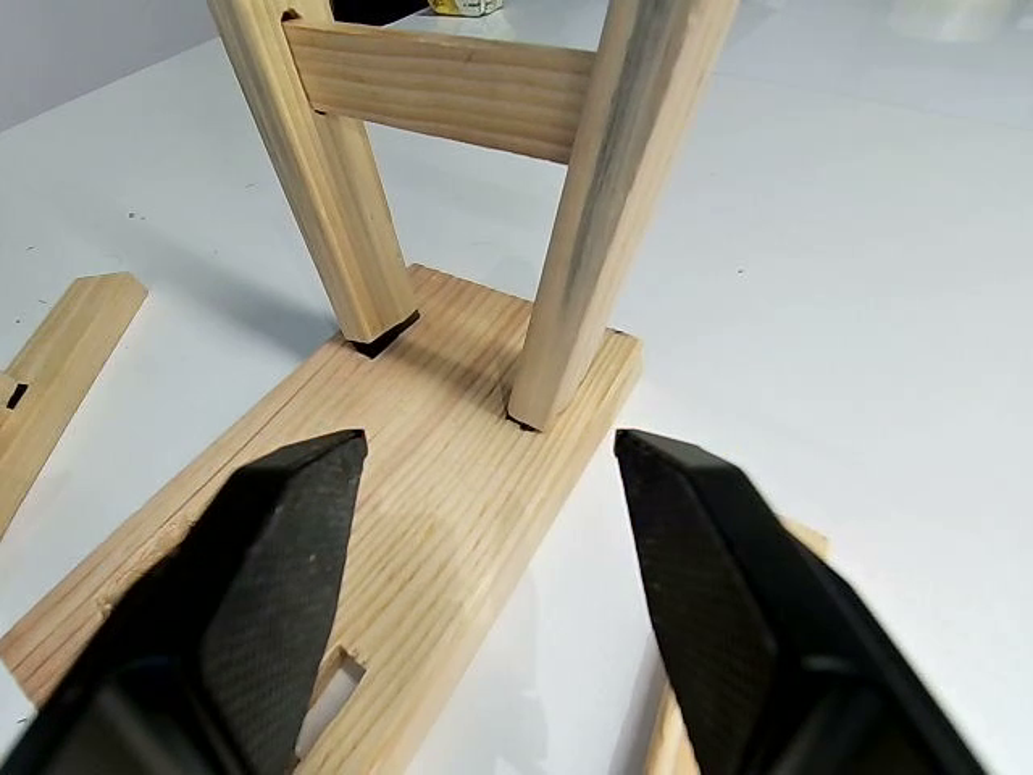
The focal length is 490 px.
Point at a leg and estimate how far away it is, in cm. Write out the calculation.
Location: (320, 154)
Opposite edges: (278, 175), (367, 142)
Apparent span = √((367 - 278)² + (175 - 142)²) = 95 px
Actual span ≈ 3.7 cm
Depth = focal length × actual span / apparent span = 490 × 3.7 / 95 = 19.1 cm
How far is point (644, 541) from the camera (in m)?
0.091
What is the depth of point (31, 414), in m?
0.242
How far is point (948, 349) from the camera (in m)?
0.221
